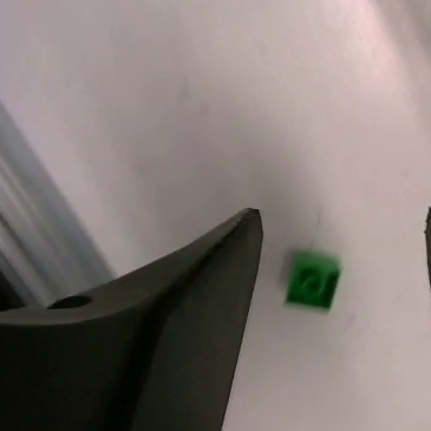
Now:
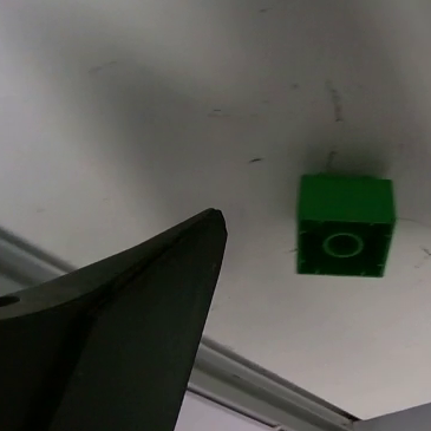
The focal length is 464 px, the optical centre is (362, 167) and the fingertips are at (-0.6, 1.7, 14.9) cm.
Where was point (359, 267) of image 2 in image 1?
[319, 302]
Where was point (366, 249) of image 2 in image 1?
[325, 289]
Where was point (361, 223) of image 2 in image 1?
[324, 272]
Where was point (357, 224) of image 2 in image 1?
[322, 272]
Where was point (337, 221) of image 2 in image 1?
[313, 268]
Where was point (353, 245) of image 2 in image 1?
[318, 286]
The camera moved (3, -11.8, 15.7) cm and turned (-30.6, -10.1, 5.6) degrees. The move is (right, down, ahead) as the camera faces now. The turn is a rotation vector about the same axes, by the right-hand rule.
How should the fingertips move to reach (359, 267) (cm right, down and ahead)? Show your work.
Match in image 1: (319, 302)
Lens distortion: small
With the camera's turn undone = (319, 302) rotated by (30.6, 10.1, -5.6) degrees = (404, 47)
Disparity in y = 47 − 267 = -220 px
Pixels from centre = 47 − 167 = -120 px
Depth = (focal length × move down − pixels from centre × move ahead) ÷ disparity = (464 × (-11.8) − (-120) × 15.7) ÷ (-220) = (-5475.2 − (-1884)) ÷ (-220) = -3591.2 ÷ (-220) = 16.3 cm
Right of the camera = (x − centre x) × depth ÷ focal length = (359 − 362) × 16.3 ÷ 464 = -0.1 cm
Down from the camera = (y − centre y) × depth ÷ focal length = (267 − 167) × 16.3 ÷ 464 = 3.5 cm
Offset = (right, down, depth) − fingertips = (-0.1, 3.5, 16.3) − (-0.6, 1.7, 14.9) = (0.5, 1.8, 1.4) cm
Between the fingers? no
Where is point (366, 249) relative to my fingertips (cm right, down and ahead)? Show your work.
Match in image 1: (325, 289)
Lens distortion: small
With the camera's turn undone = (325, 289) rotated by (30.6, 10.1, -5.6) degrees = (409, 34)
Disparity in y = 34 − 249 = -215 px
Pixels from centre = 34 − 167 = -133 px
Depth = (focal length × move down − pixels from centre × move ahead) ÷ disparity = (464 × (-11.8) − (-133) × 15.7) ÷ (-215) = (-5475.2 − (-2088.1)) ÷ (-215) = -3387.1 ÷ (-215) = 15.8 cm
Right of the camera = (x − centre x) × depth ÷ focal length = (366 − 362) × 15.8 ÷ 464 = 0.1 cm
Down from the camera = (y − centre y) × depth ÷ focal length = (249 − 167) × 15.8 ÷ 464 = 2.8 cm
Offset = (right, down, depth) − fingertips = (0.1, 2.8, 15.8) − (-0.6, 1.7, 14.9) = (0.7, 1.1, 0.9) cm
Between the fingers? maybe
